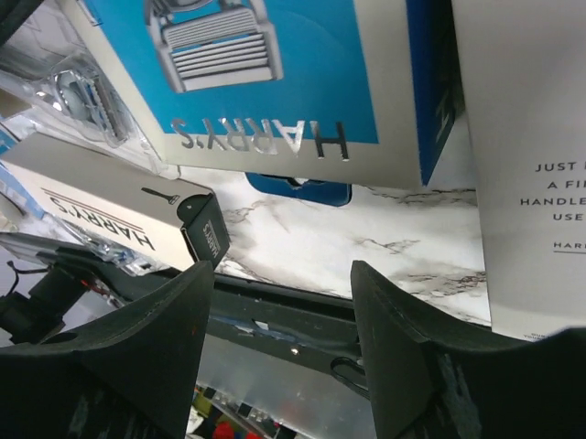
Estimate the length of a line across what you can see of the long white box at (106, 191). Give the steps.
Actual size ≈ 17.2 cm
Endpoints: (8, 150), (227, 243)
Size in pixels = √((227 - 8)² + (243 - 150)²) = 238 px
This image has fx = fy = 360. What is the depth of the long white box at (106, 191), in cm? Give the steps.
Depth = focal length × actual size / size in pixels = 360 × 17.2 / 238 = 26.0 cm
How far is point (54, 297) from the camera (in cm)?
53.9
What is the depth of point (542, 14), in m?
0.063
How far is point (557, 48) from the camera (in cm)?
6.6
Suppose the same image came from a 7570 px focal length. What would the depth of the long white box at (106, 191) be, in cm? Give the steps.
Depth = focal length × actual size / size in pixels = 7570 × 17.2 / 238 = 547.1 cm
